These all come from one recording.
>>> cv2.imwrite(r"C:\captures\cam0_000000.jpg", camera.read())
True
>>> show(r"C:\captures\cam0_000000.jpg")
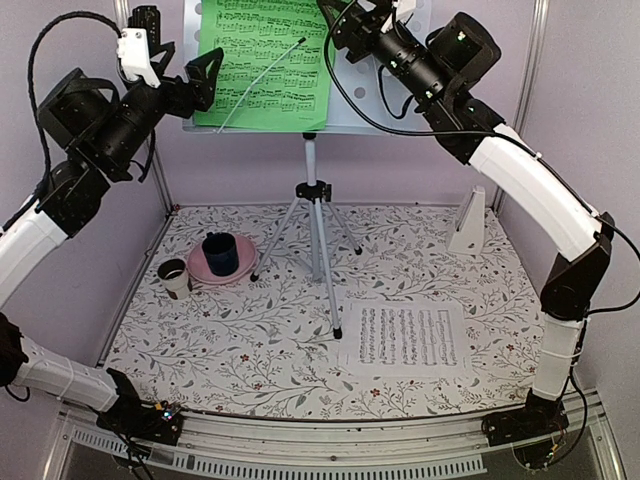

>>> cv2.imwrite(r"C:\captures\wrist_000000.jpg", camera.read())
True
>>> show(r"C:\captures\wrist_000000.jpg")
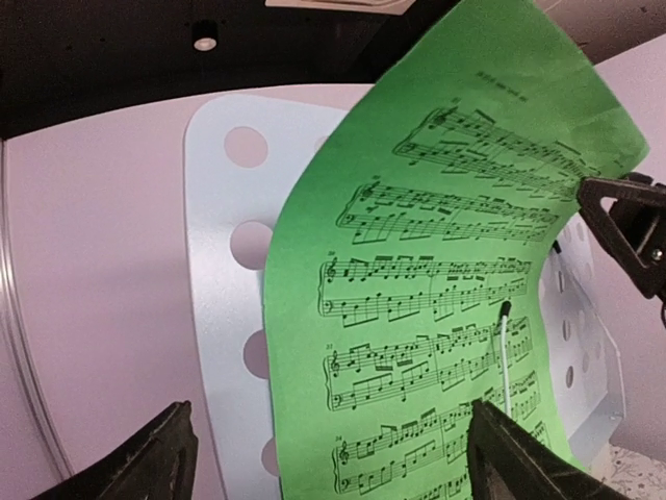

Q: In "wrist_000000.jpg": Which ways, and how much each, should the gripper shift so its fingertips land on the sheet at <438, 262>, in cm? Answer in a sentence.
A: Getting the fingertips onto the sheet at <438, 262> requires moving 5.4 centimetres right, 0.5 centimetres up and 9.0 centimetres forward.
